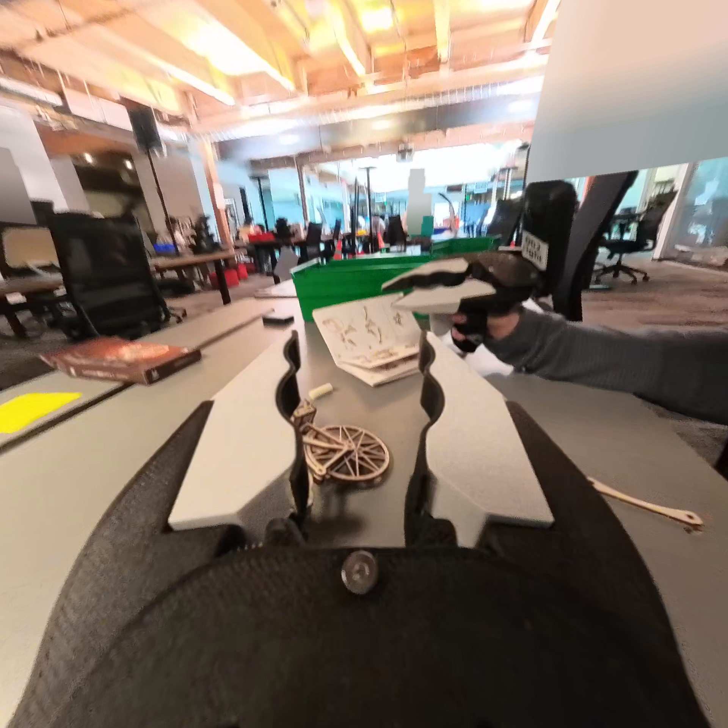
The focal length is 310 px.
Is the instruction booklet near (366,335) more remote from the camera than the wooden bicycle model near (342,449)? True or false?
True

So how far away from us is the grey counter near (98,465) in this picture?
I'd say 26 centimeters.

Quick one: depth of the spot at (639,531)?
18 centimeters.

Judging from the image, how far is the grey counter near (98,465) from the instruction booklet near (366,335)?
About 33 centimeters, straight-line.

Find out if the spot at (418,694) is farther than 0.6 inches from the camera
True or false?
True

